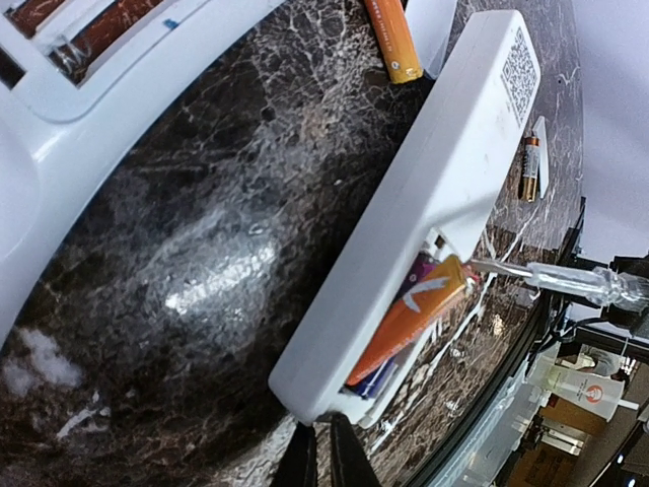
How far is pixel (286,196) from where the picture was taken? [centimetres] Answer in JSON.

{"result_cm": 8.4}

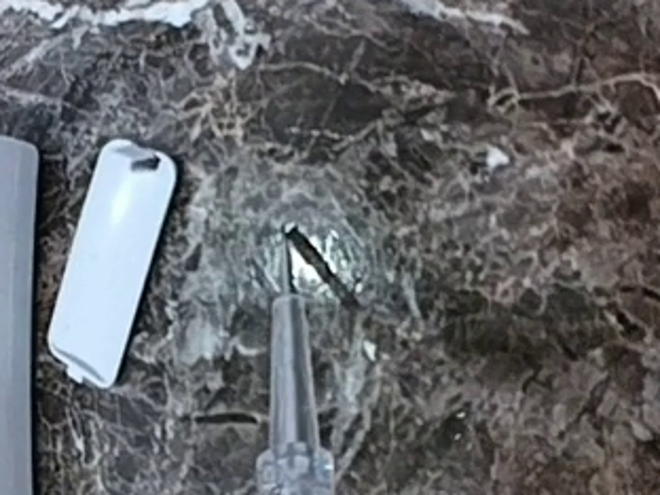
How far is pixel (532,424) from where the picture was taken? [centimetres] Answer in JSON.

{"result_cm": 12.6}

